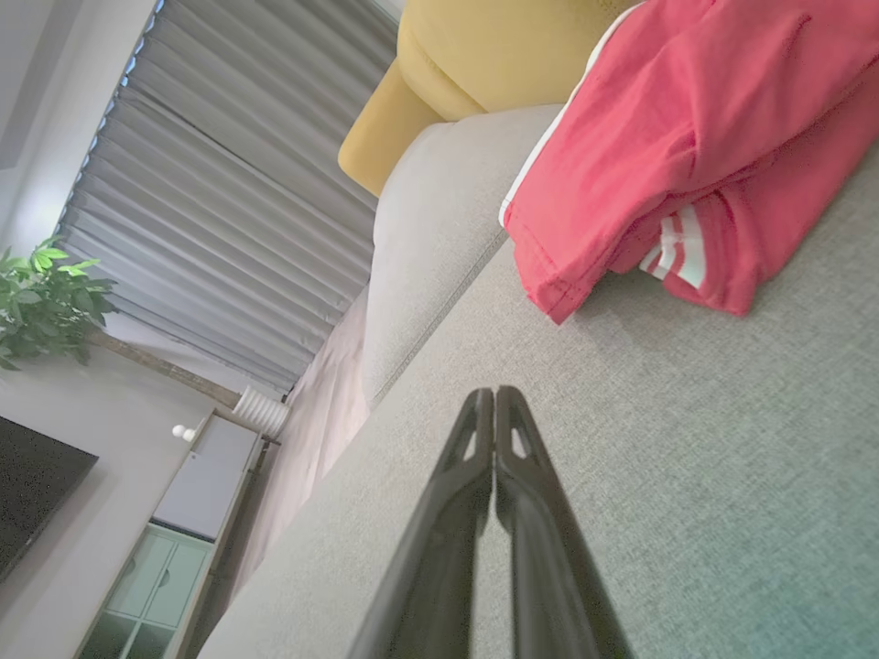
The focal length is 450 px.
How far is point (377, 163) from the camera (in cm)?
259.1
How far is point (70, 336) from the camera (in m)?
2.815
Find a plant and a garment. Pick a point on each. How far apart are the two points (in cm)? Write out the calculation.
Plant: at (39, 303), depth ≈ 264.0 cm
Garment: at (710, 137), depth ≈ 15.4 cm
Gap in the image plane ≈ 283.1 cm
Depth gap = 264.0 - 15.4 = 248.6 cm
Distance = √(gap in the image plane² + depth gap²) = √(283.1² + 248.6²) = 376.8 cm
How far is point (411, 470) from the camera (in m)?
0.301
